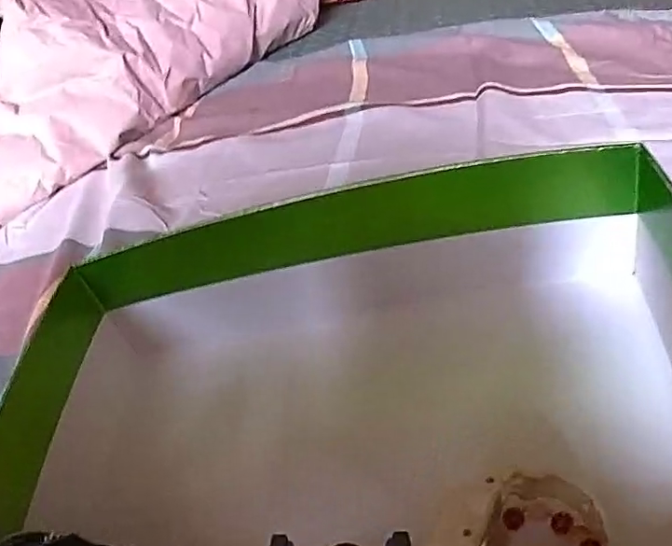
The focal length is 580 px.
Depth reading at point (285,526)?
roughly 207mm

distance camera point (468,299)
roughly 267mm

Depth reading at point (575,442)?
roughly 198mm

